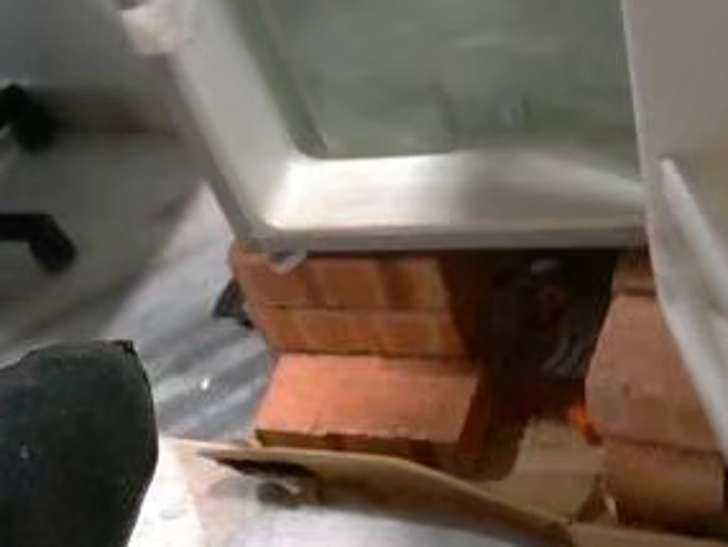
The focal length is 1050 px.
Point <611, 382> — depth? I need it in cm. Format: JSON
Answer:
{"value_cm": 73.3}
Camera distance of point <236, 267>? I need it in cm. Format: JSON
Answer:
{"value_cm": 93.7}
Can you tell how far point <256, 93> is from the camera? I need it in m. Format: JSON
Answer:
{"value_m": 0.837}
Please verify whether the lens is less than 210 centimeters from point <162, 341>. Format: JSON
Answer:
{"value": true}
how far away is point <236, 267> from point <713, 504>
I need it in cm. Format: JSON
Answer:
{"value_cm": 45.5}
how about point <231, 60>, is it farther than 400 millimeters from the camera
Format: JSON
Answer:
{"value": true}
